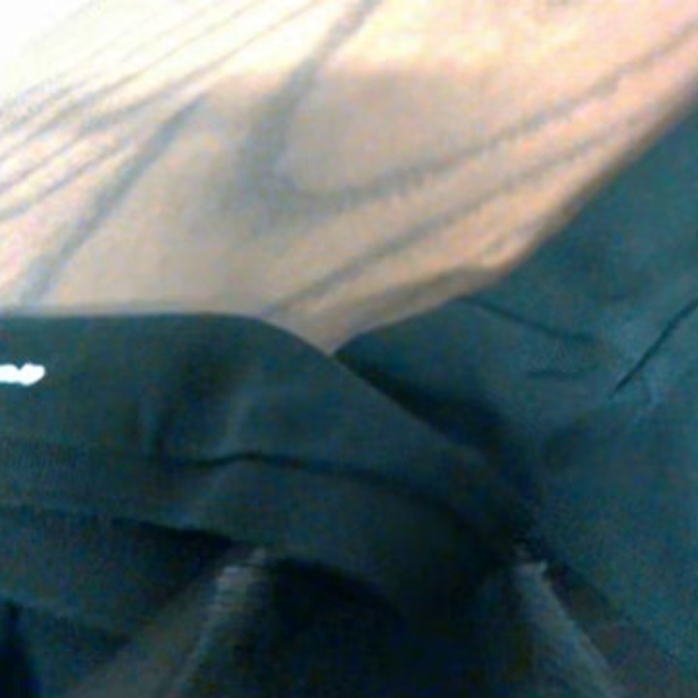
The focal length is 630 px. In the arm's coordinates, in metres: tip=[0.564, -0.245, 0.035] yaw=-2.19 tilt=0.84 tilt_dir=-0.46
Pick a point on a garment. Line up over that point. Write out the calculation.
Garment: at (693, 415)
Spot straight below the gripper: (401, 575)
Error right in the picture ≈ 0.057 m
Error up in the picture ≈ 0.030 m
Picture right, in the arm's axes = (cos(yaw), sin(yaw)) = (cos(-2.19), sin(-2.19)) = (-0.580, -0.814)
Picture up, in the arm's axes = (-sin(yaw), cos(yaw)) = (0.814, -0.580)
Move = error right × picture right + error up × picture up = 0.057 × (-0.580, -0.814) + 0.030 × (0.814, -0.580) = (-0.009, -0.064) m
Goal = tip + move = (0.564, -0.245) + (-0.009, -0.064) = (0.555, -0.309) m
Length of the move = √((-0.009)² + (-0.064)²) = 0.065 m
Lined up to begin with (within 0.02 m)? 0.065 ≥ 0.02, so no
